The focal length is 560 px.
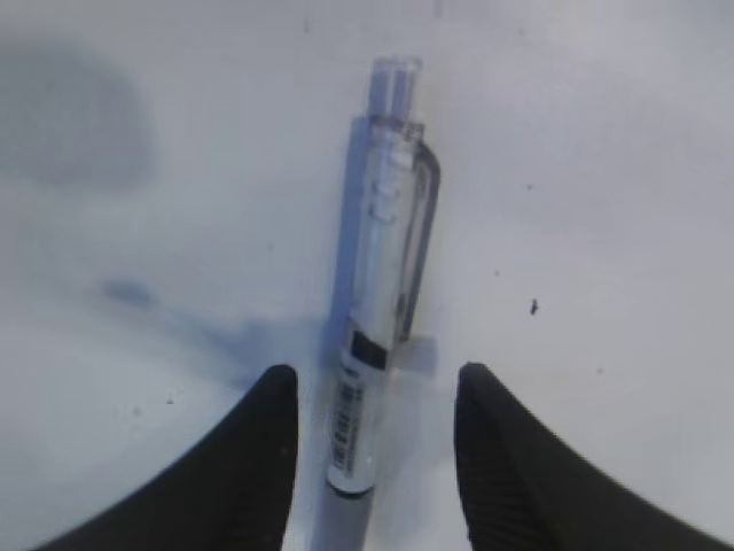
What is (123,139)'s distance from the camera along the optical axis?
4.23 inches

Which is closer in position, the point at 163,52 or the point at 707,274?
the point at 163,52

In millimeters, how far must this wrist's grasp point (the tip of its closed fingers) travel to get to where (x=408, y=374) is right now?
13

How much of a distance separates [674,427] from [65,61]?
158mm

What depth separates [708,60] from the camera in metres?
0.11

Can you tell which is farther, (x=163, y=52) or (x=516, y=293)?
(x=516, y=293)

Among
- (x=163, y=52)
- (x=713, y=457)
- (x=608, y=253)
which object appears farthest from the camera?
(x=713, y=457)

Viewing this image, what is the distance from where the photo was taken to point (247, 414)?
95 mm

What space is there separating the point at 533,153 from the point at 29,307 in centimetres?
10.8

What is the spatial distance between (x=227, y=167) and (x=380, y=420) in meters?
0.07

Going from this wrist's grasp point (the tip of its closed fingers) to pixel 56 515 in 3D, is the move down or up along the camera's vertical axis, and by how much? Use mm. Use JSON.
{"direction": "down", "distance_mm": 29}

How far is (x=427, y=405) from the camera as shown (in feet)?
0.44

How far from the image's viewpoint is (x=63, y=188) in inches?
4.31

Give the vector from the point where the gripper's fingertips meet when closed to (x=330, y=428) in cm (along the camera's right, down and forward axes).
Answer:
(-1.1, 0.8, 1.0)

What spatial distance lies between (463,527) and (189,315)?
0.292 feet

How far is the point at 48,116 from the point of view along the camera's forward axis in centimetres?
10.5

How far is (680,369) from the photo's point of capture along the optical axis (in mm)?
138

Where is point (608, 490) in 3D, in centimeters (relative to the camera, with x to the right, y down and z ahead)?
(3.1, 3.0, 7.4)

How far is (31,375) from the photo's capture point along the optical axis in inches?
4.77

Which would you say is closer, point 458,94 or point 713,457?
point 458,94

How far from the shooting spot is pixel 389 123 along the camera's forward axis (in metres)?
0.11

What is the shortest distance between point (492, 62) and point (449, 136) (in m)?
0.02

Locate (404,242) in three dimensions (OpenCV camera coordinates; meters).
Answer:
(0.007, -0.003, 0.112)

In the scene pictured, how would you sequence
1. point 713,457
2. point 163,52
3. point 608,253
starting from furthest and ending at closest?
point 713,457 → point 608,253 → point 163,52

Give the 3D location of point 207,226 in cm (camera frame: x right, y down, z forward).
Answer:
(-3.3, -0.6, 11.5)

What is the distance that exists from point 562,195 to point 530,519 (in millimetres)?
70

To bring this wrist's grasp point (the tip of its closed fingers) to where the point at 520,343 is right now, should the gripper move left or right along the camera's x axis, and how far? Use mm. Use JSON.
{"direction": "right", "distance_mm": 33}
